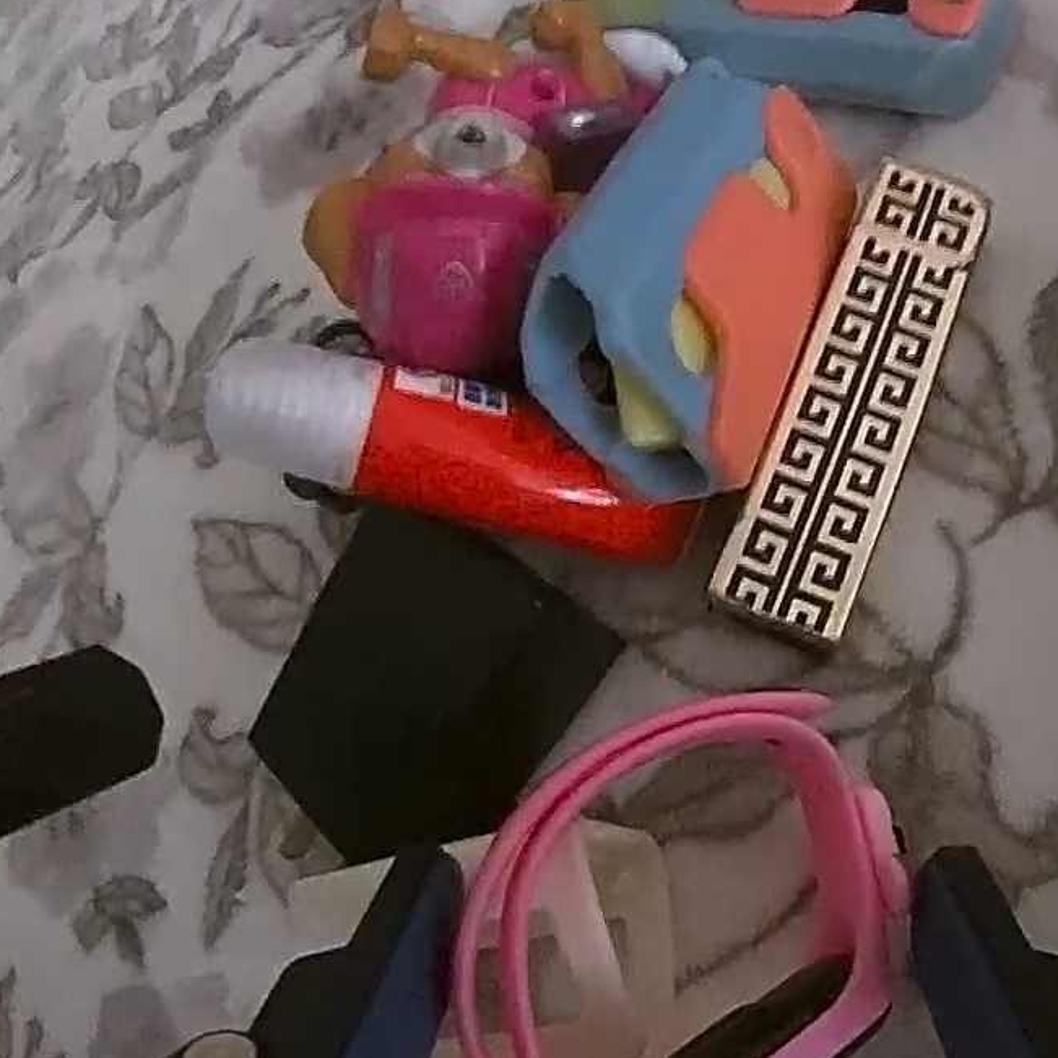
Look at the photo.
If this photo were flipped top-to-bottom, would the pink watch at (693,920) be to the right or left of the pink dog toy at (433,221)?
right

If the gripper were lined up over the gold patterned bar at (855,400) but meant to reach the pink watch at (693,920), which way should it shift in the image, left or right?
left

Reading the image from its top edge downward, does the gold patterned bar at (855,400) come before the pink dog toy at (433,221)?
no

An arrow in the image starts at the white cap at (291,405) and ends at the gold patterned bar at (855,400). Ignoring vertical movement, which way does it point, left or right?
right

